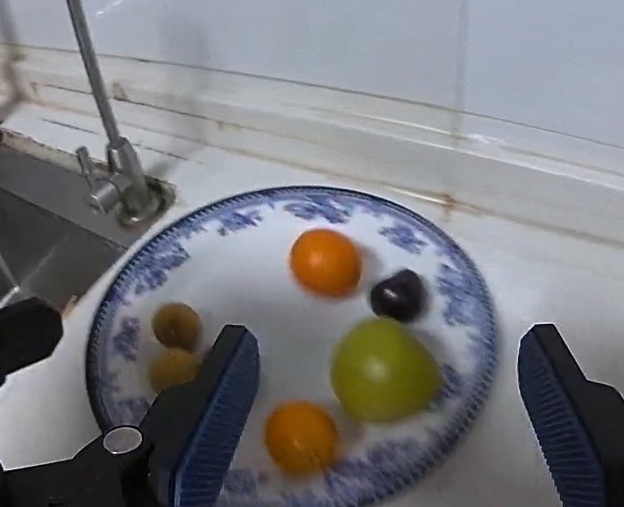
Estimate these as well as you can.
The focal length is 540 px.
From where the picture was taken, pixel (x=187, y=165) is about 16.5 inches away.
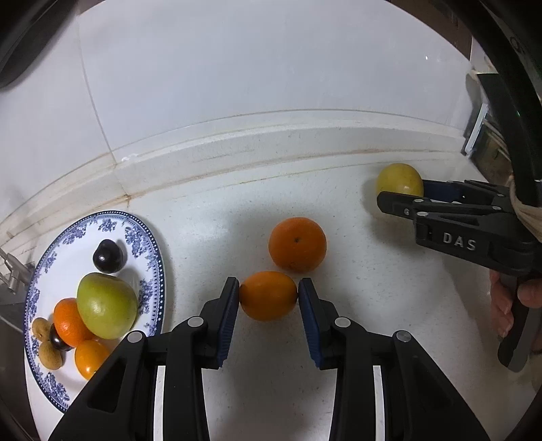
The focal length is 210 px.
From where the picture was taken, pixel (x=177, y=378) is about 1.8 inches away.
